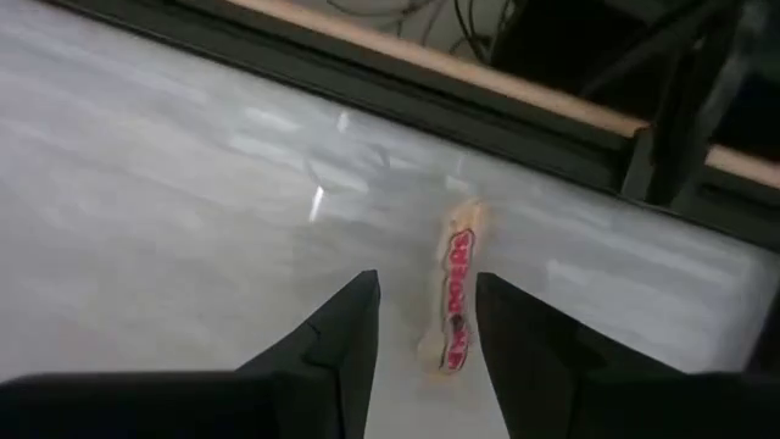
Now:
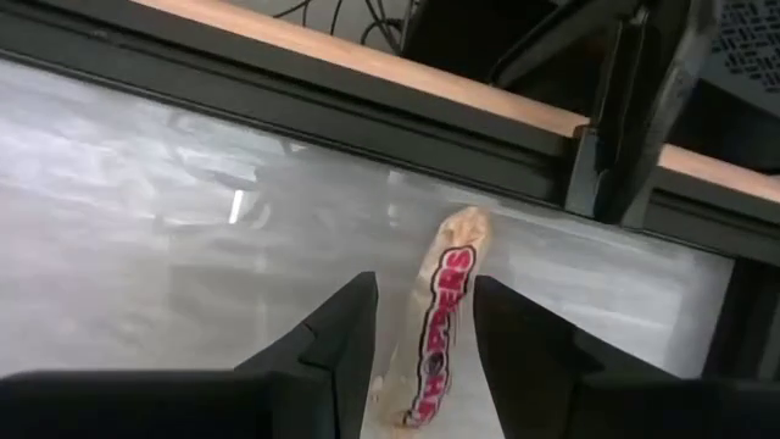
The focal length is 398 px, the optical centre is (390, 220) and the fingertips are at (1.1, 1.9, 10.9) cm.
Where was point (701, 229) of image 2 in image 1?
[746, 224]
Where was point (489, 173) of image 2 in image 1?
[560, 161]
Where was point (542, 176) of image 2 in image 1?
[606, 166]
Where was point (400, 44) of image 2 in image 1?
[491, 56]
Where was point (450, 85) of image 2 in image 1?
[533, 92]
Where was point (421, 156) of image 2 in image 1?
[504, 144]
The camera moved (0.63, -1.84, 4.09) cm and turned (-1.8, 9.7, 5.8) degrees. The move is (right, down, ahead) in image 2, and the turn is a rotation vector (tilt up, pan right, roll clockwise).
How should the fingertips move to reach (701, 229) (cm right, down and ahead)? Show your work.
Same point in image 1: (746, 224)
Lens distortion: small
Corrected for the turn = (746, 224) rotated by (1.8, -9.7, -5.8) degrees = (638, 183)
Shift in x = 638 - 701 = -63 px
Pixels from centre = 638 - 390 = 248 px
Depth = (focal length * move right - pixels from centre * move ahead) / shift = (398 * 0.63 - 248 * 4.09) / (-63) = (250.74 - 1014.32) / (-63) = -763.58 / (-63) = 12.1 cm
Right of the camera = (x - centre x) * depth / focal length = (701 - 390) * 12.1 / 398 = 9.5 cm
Down from the camera = (y - centre y) * depth / focal length = (229 - 220) * 12.1 / 398 = 0.3 cm
From the fingertips = (right, down, depth) - fingertips = (9.5, 0.3, 12.1) - (1.1, 1.9, 10.9) = (8.4, -1.6, 1.2) cm
Would closing now pinch that exact spot? no
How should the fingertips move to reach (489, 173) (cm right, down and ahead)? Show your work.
Same point in image 1: (560, 161)
Lens distortion: small
Corrected for the turn = (560, 161) rotated by (1.8, -9.7, -5.8) degrees = (479, 139)
Shift in y = 139 - 173 = -34 px
Pixels from centre = 139 - 220 = -81 px
Depth = (focal length * move down - pixels from centre * move ahead) / shift = (398 * (-1.84) - (-81) * 4.09) / (-34) = (-732.32 - (-331.29)) / (-34) = -401.03 / (-34) = 11.8 cm
Right of the camera = (x - centre x) * depth / focal length = (489 - 390) * 11.8 / 398 = 2.9 cm
Down from the camera = (y - centre y) * depth / focal length = (173 - 220) * 11.8 / 398 = -1.4 cm
From the fingertips = (right, down, depth) - fingertips = (2.9, -1.4, 11.8) - (1.1, 1.9, 10.9) = (1.8, -3.3, 0.9) cm
Would closing now pinch that exact spot? no
